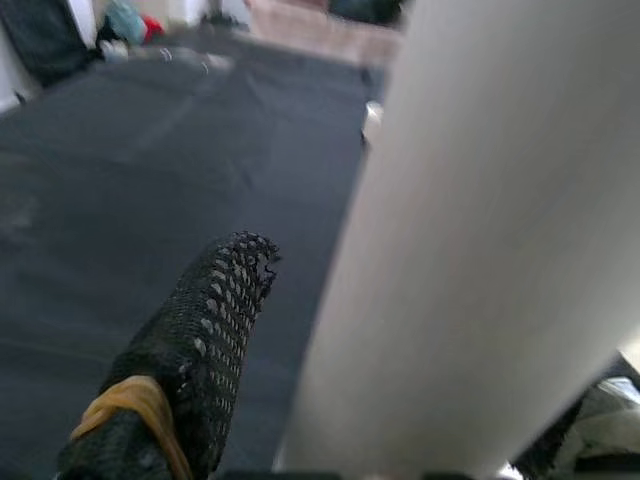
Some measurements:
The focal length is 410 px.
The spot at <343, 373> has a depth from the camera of 6.6 centimeters.
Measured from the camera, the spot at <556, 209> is 4.9 centimeters away.
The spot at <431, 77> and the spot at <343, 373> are 4.6 centimeters apart.
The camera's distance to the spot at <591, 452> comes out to 6.2 centimeters.
